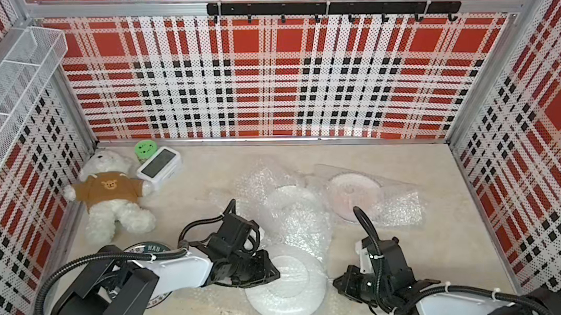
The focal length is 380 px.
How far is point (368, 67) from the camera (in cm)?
108.9
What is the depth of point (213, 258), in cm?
68.4
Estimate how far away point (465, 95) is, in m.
1.14
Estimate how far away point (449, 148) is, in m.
1.22
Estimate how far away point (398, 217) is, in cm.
99.9
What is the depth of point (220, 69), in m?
1.09
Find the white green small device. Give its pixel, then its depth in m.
(155, 171), 1.100 m
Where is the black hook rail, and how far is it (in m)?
(282, 11), 0.901 m
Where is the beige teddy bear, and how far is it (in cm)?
(113, 194), 102.4 cm
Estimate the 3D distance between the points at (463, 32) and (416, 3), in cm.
18.2
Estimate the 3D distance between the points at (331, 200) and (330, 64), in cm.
38.6
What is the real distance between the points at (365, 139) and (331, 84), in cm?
25.8
